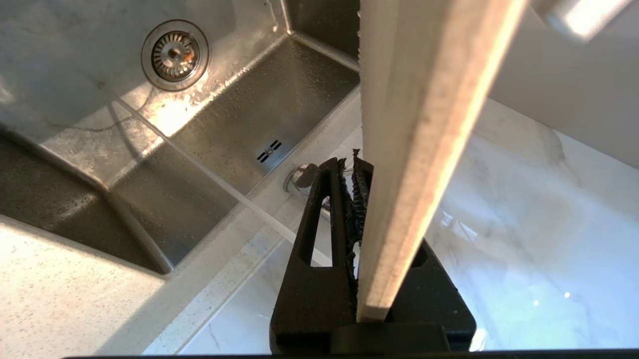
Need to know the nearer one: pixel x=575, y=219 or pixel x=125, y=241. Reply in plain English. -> Between pixel x=575, y=219 and pixel x=125, y=241, the one that comes first in depth is pixel x=125, y=241.
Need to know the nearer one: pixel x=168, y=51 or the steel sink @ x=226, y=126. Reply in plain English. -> Between pixel x=168, y=51 and the steel sink @ x=226, y=126, the one that comes first in depth is pixel x=168, y=51.
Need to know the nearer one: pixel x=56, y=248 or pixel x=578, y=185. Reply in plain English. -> Between pixel x=56, y=248 and pixel x=578, y=185, the one that comes first in depth is pixel x=56, y=248.
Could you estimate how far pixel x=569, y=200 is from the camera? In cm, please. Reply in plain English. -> In camera coordinates, pixel x=569, y=200 has a depth of 57.0 centimetres.
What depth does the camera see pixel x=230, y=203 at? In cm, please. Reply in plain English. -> Relative to the camera, pixel x=230, y=203 sits at a depth of 52.4 centimetres.
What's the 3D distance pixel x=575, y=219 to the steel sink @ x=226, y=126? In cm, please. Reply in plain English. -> The distance from pixel x=575, y=219 to the steel sink @ x=226, y=126 is 64.3 centimetres.
